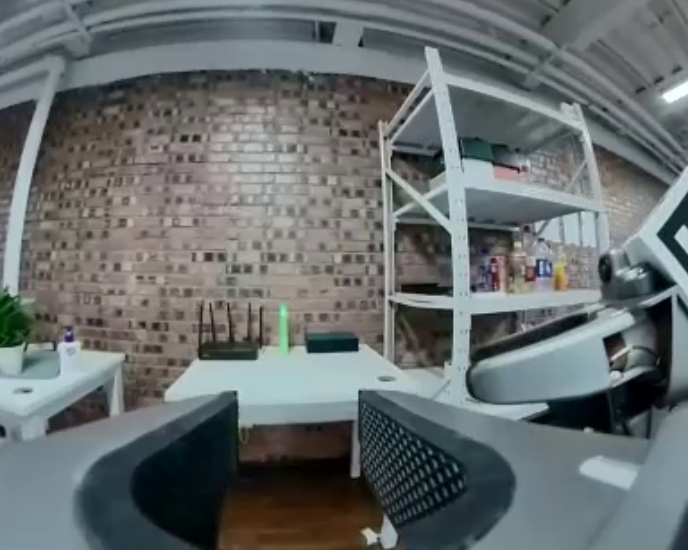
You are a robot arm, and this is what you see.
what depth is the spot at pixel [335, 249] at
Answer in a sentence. The camera sees the spot at pixel [335, 249] at a depth of 1361 mm.
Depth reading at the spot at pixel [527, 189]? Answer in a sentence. The spot at pixel [527, 189] is at a depth of 920 mm.
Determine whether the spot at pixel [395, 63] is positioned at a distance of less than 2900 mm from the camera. Yes
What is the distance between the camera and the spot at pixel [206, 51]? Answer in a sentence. From the look of it, the spot at pixel [206, 51] is 1171 mm from the camera.
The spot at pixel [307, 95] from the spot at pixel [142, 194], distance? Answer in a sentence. The spot at pixel [142, 194] lies at a distance from the spot at pixel [307, 95] of about 1060 mm.
